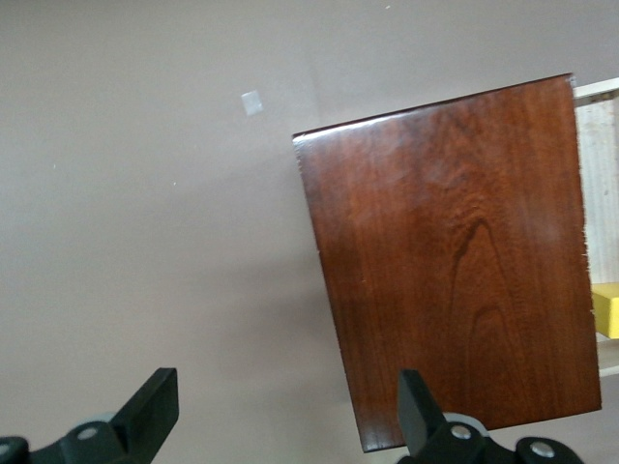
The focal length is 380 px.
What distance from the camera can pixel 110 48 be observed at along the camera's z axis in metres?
0.53

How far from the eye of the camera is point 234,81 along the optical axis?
53.3 centimetres

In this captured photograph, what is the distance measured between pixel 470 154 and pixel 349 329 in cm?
20.3

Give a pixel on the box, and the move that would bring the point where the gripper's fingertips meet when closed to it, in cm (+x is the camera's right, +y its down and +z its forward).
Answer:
(455, 251), offset (14.8, -4.7, 19.6)

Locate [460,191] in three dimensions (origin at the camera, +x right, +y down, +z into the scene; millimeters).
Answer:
(139, -42, 350)

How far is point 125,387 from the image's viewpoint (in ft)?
2.04

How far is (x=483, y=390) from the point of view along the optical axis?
0.39 meters

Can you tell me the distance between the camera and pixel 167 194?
0.56m

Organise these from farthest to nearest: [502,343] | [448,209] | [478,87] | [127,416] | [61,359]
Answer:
[61,359], [478,87], [502,343], [448,209], [127,416]

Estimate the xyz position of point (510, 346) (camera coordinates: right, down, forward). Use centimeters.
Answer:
(20.0, 11.2, 37.7)

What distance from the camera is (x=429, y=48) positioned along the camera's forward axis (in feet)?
1.71

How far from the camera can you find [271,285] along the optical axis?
23.12 inches

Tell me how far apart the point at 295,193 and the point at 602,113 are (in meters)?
0.40

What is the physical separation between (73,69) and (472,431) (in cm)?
64.9

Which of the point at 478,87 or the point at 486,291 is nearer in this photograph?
the point at 486,291

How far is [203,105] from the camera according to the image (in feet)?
1.77

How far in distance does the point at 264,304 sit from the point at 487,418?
0.34m

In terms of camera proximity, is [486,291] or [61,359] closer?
[486,291]
